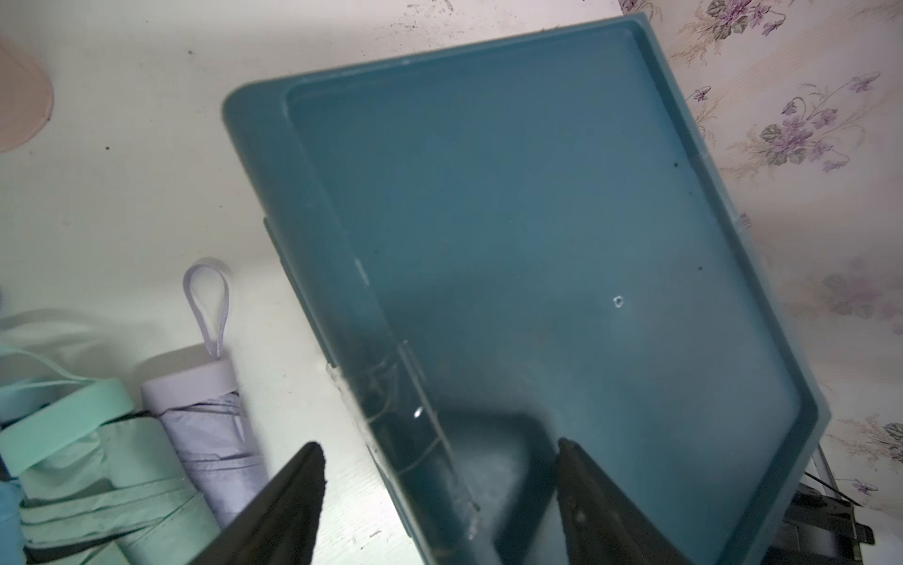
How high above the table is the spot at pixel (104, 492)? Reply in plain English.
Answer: Its height is 6 cm.
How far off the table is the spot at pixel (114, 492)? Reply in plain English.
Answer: Its height is 6 cm.
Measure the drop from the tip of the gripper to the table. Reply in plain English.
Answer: The tips are 21 cm up.
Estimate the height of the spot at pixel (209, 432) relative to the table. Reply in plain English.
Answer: Its height is 3 cm.
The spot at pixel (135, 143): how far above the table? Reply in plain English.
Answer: Its height is 0 cm.
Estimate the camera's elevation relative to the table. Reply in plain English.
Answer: The camera is at 31 cm.
